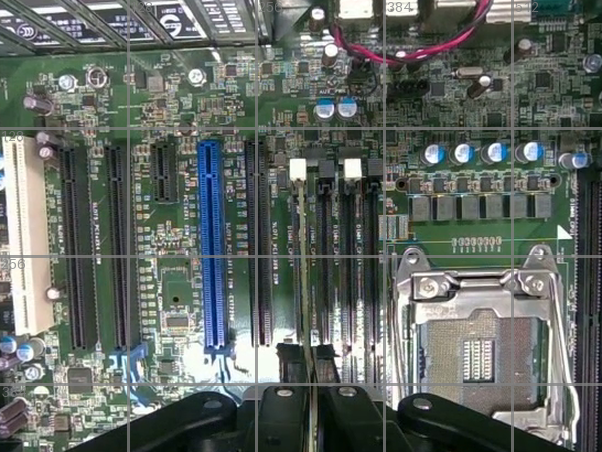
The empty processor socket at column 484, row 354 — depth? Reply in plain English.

That's 19.5 cm.

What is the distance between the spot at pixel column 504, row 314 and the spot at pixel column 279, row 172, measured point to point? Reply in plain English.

Estimated: 11.6 cm.

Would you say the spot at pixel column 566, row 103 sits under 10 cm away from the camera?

No.

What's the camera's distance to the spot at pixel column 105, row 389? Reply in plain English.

About 20.0 cm from the camera.

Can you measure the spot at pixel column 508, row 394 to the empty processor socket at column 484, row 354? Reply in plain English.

The distance is about 2.1 cm.

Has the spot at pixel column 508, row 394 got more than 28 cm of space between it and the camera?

No.

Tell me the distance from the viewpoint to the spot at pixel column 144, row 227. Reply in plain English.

Roughly 19.5 cm from the viewpoint.

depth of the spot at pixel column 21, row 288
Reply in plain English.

Looks like 18.3 cm.

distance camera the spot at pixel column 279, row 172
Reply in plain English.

Its depth is about 19.3 cm.

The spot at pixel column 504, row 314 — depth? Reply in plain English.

19.1 cm, roughly.

